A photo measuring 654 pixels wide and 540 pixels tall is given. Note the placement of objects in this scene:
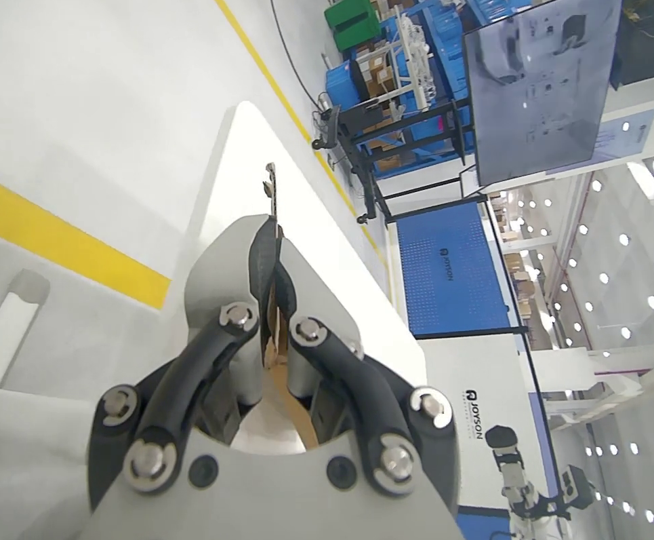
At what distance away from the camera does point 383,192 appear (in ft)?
12.784

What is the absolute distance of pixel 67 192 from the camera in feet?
2.165

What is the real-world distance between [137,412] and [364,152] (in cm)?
318.7

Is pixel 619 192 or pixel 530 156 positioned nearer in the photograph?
pixel 530 156

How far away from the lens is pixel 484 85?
2.100 metres

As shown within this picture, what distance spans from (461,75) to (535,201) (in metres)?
3.022

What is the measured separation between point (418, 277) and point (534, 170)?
1.585 meters

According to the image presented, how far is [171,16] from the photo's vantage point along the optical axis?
1084mm

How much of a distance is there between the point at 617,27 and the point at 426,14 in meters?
2.371

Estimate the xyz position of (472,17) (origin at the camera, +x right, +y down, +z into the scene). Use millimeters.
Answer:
(1562, -2670, 3366)

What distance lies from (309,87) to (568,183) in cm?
423.4

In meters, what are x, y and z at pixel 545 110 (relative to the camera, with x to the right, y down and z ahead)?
(1.496, -1.084, 2.294)

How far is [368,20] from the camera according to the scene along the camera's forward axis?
3.623 metres

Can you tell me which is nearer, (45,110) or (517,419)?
(45,110)

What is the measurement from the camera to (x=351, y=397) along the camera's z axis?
0.077m

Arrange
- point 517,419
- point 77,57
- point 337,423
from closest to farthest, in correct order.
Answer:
point 337,423 < point 77,57 < point 517,419

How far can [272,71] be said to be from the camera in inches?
73.82

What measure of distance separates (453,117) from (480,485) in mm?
2986

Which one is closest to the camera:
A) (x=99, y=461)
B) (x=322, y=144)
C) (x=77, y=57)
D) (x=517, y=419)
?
(x=99, y=461)

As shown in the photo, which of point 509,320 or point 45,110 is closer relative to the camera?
point 45,110

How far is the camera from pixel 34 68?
0.607 metres

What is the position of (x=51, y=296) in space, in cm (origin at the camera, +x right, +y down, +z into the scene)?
(-58.0, 6.2, 60.1)

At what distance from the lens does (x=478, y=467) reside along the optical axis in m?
3.000
